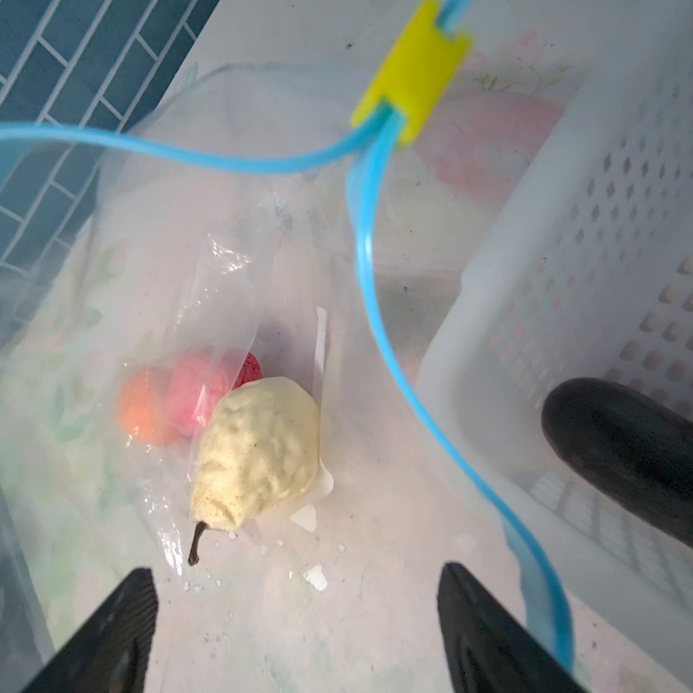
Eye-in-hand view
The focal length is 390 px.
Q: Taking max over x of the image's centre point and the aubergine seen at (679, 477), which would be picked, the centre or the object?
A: The object
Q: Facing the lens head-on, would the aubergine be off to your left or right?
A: Left
